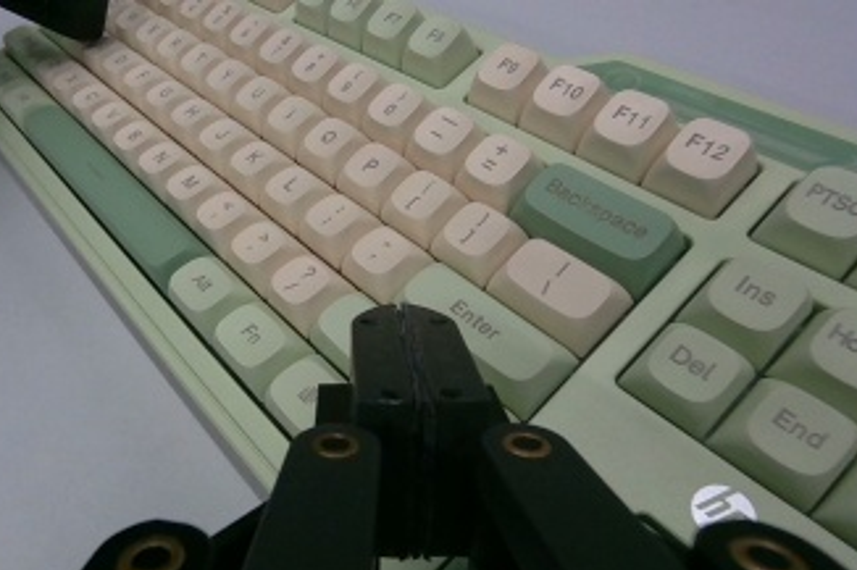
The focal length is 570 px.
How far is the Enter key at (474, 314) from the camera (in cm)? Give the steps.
True span ≈ 3.9 cm
Opposite edges: (428, 269), (551, 391)
Apparent span = √((551 - 428)² + (391 - 269)²) = 173 px
Distance = focal length · true span / apparent span = 570 · 3.9 / 173 = 12.8 cm
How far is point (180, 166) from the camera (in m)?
0.180
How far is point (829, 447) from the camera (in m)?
0.096
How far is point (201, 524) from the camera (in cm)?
14.4
